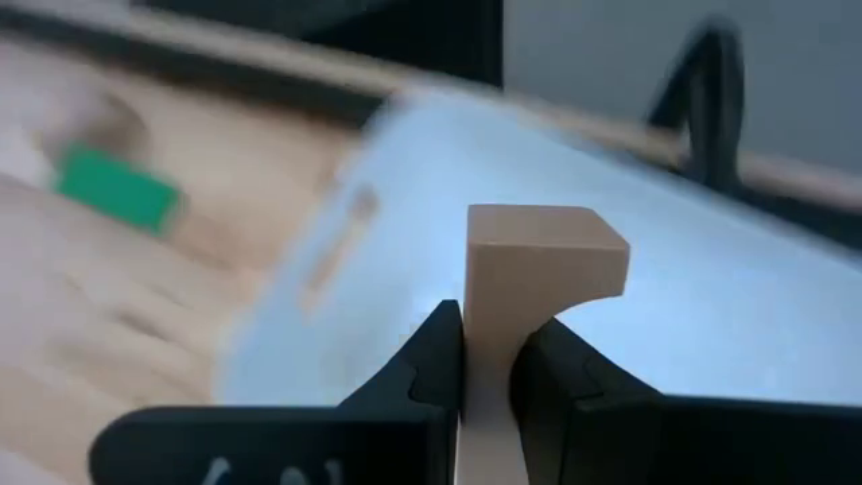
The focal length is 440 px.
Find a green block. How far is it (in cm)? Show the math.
Pixel: (100, 181)
Edges: (106, 214), (128, 165)
Apparent span = sqrt((128 - 106)^2 + (214 - 165)^2) = 54 px
Real span: about 3.1 cm
Distance = focal length * real span / apparent span = 440 * 3.1 / 54 = 25.3 cm
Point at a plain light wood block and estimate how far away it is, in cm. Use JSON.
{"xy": [546, 251], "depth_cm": 7.6}
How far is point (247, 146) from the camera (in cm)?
26.5
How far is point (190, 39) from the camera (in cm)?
28.2
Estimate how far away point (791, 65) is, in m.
0.28
